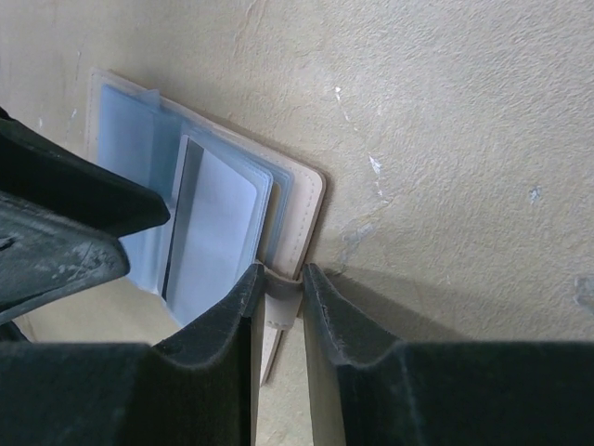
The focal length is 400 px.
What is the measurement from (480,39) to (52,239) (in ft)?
0.45

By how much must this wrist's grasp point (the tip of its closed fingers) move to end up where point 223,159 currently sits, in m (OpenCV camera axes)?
(-0.025, -0.044, 0.015)

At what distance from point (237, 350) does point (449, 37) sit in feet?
0.32

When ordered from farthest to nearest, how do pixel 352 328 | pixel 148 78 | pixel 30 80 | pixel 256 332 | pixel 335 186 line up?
pixel 30 80
pixel 148 78
pixel 335 186
pixel 256 332
pixel 352 328

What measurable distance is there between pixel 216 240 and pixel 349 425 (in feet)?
0.40

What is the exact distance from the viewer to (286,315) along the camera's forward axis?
6.14 inches

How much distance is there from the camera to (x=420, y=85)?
11.7 cm

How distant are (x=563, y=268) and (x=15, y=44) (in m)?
0.36

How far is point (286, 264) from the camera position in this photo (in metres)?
0.15

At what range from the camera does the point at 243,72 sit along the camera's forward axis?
0.516 ft

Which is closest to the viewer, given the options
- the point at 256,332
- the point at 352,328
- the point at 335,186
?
the point at 352,328

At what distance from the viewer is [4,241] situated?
121mm

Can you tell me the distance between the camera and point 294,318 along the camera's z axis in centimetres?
15.7

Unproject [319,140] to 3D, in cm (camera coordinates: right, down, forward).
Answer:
(0.8, -2.9, 14.1)

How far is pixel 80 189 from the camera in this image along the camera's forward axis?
16.7 cm

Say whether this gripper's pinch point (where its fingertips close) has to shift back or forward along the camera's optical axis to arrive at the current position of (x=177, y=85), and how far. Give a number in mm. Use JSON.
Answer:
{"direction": "forward", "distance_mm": 33}

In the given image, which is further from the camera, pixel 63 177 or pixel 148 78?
pixel 148 78

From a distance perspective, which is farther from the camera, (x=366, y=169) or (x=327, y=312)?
(x=366, y=169)

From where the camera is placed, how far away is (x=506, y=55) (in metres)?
0.10

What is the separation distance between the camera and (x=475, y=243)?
0.378 ft

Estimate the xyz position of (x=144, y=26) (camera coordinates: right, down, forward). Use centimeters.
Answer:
(-7.3, -9.4, 19.1)

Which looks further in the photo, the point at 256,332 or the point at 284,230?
the point at 284,230

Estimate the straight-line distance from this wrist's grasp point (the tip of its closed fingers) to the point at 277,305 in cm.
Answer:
1.5

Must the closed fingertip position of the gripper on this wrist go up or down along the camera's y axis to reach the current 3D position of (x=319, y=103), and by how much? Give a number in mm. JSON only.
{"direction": "up", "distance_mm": 59}

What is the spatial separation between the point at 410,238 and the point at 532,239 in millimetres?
33

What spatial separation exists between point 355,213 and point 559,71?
0.07 metres

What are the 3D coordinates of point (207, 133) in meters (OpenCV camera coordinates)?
(-0.038, -0.038, 0.171)
